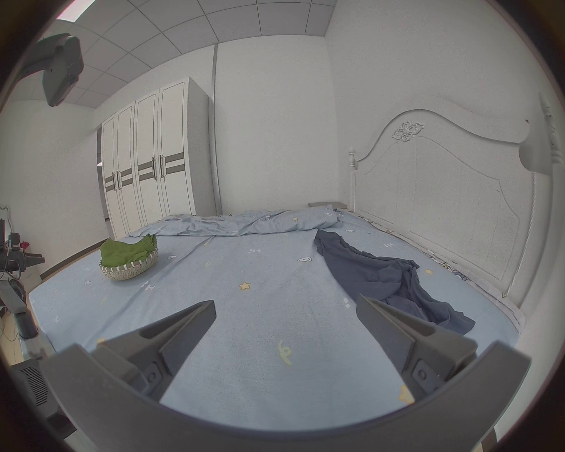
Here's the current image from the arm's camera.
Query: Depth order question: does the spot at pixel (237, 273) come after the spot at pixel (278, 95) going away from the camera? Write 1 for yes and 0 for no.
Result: 0
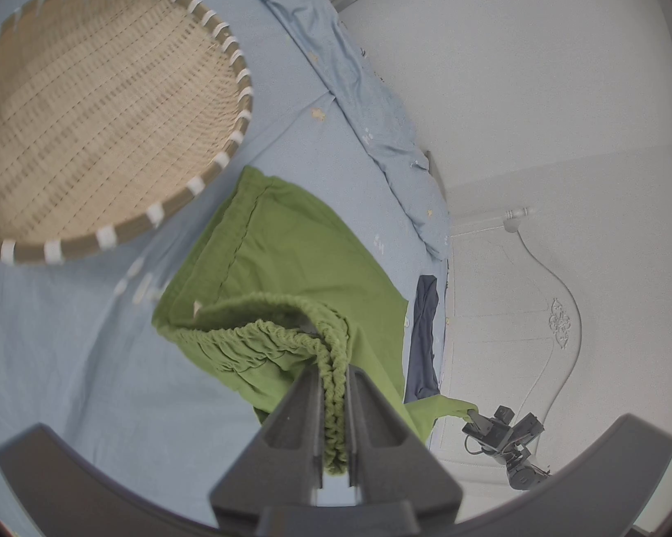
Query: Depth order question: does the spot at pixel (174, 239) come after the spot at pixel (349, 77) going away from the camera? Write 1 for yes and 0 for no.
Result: 0
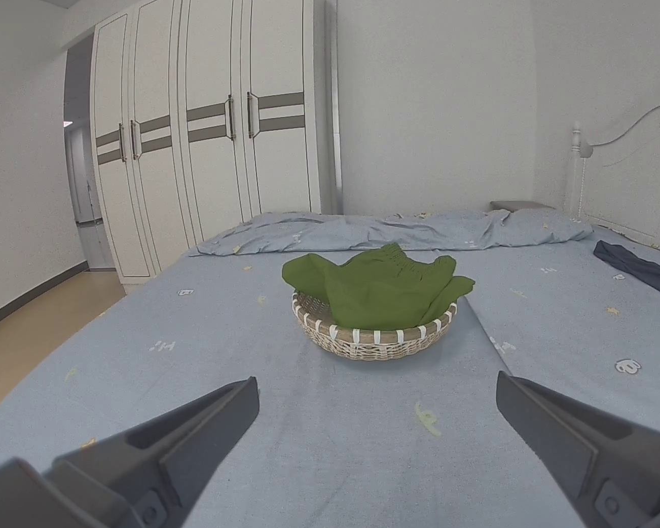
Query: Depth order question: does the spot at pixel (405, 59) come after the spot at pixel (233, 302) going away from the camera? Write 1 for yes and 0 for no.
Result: 1
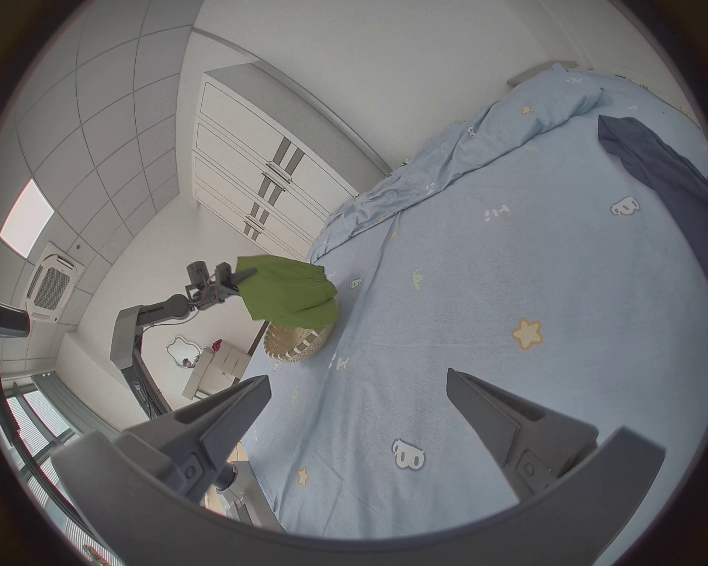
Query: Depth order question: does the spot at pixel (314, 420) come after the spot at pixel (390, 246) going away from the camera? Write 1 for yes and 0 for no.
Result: 0
